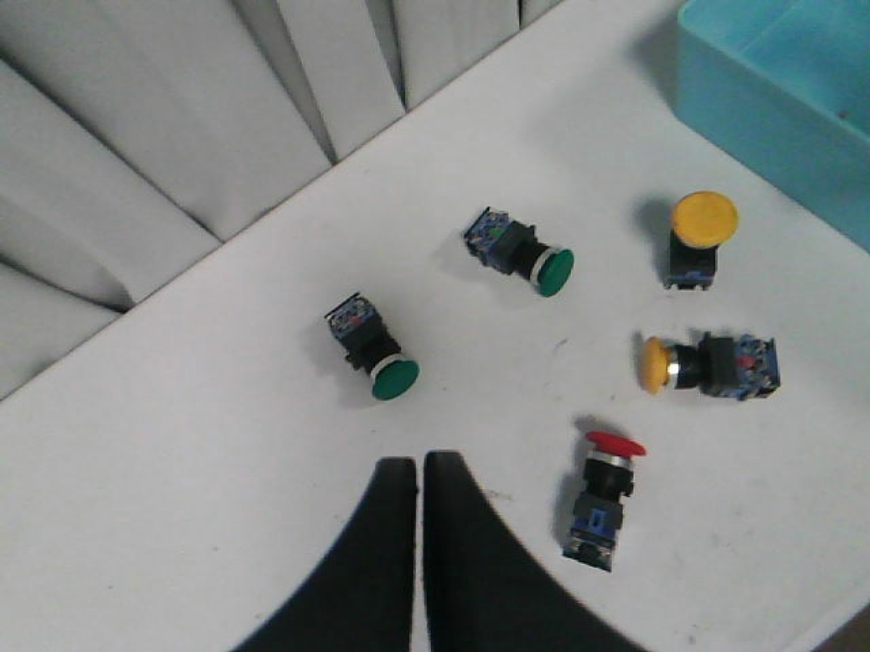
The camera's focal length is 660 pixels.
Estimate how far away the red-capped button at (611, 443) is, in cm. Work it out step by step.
Actual span ~ 3.7 cm
Opposite edges: (586, 436), (644, 453)
Apparent span = sqrt((644 - 586)**2 + (453 - 436)**2) = 60 px
Depth = focal length * actual span / apparent span = 660 * 3.7 / 60 = 40.7 cm
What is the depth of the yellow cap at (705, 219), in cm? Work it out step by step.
Actual span ~ 3.8 cm
Opposite edges: (705, 190), (705, 247)
Apparent span = 247 - 190 = 57 px
Depth = focal length * actual span / apparent span = 660 * 3.8 / 57 = 44.0 cm
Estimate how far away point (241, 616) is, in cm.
47.6
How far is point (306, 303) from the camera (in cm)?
55.3
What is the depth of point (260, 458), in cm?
51.3
